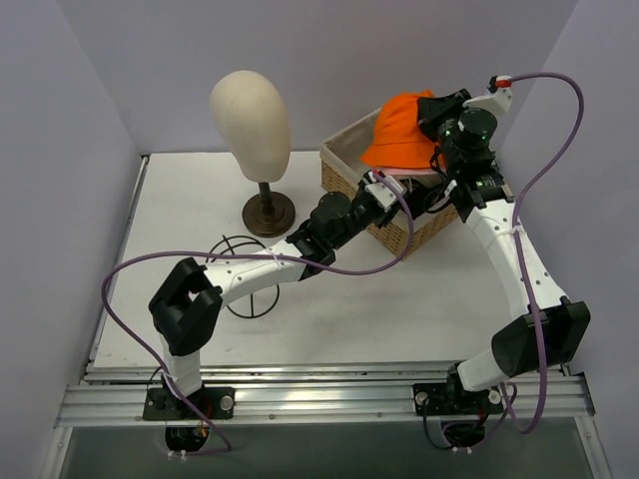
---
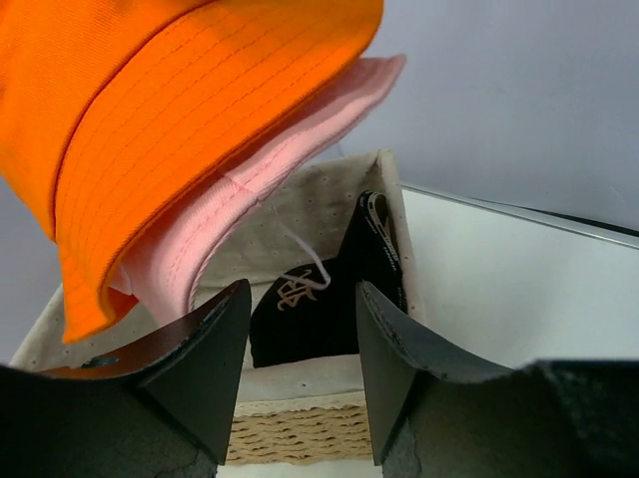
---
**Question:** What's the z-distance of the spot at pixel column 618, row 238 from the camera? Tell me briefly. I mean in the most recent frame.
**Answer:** About 47.8cm.

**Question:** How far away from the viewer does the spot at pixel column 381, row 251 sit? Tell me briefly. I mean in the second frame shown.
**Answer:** 30.3cm, roughly.

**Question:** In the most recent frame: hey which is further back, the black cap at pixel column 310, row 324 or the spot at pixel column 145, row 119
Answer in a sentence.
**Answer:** The black cap at pixel column 310, row 324 is more distant.

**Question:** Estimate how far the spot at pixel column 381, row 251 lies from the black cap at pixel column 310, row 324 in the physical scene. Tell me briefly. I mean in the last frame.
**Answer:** Around 10.1cm.

